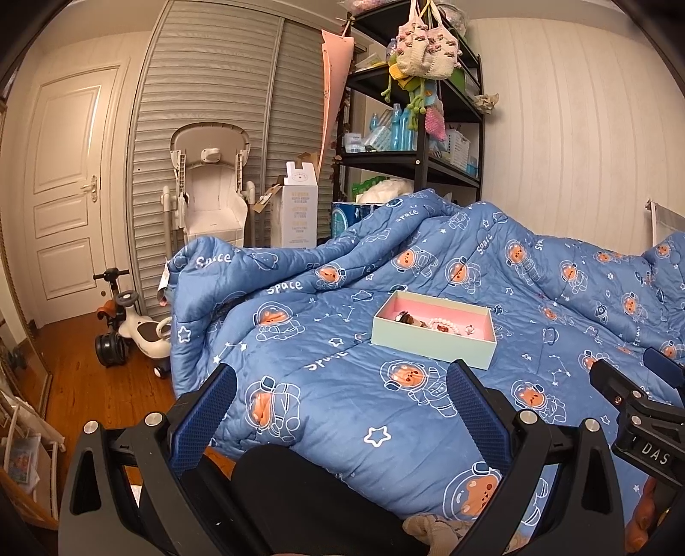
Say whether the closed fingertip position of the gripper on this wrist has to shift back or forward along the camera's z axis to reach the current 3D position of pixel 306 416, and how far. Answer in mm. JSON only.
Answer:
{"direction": "forward", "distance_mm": 132}

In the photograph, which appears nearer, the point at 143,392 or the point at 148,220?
the point at 143,392

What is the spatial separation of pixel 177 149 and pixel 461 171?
1.47 meters

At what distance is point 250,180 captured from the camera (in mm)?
1498

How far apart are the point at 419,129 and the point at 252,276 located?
0.82 metres

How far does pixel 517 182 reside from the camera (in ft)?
3.98

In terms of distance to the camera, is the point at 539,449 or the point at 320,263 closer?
the point at 539,449

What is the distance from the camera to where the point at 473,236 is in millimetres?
621

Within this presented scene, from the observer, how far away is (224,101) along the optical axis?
1176 mm

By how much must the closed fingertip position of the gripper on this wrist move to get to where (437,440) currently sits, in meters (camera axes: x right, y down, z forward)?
(0.098, 0.122, 0.094)

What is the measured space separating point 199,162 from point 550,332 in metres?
1.61

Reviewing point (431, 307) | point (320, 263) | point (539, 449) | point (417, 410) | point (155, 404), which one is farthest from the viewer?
point (155, 404)

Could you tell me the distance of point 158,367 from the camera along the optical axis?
1.00 metres

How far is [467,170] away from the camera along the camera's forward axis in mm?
1292

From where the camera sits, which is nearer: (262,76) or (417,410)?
(417,410)

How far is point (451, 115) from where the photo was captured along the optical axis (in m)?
1.29

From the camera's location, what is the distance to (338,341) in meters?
0.40

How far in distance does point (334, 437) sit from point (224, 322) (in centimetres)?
27.4

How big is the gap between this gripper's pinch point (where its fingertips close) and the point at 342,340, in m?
0.28

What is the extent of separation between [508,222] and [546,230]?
88.9 cm

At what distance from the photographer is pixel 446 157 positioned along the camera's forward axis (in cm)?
99.5

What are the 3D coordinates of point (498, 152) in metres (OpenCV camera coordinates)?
(0.961, -0.836, 1.242)

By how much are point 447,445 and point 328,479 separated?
0.422ft

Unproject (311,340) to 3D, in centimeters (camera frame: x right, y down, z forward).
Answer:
(-4.7, 8.0, 39.5)

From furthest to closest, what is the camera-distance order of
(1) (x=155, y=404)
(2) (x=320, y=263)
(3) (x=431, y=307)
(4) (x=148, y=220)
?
(4) (x=148, y=220)
(1) (x=155, y=404)
(2) (x=320, y=263)
(3) (x=431, y=307)

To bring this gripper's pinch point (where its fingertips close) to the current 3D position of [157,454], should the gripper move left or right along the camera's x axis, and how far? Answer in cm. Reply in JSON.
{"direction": "left", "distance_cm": 5.0}

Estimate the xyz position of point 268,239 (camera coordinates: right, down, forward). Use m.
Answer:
(-0.449, -0.299, 1.549)
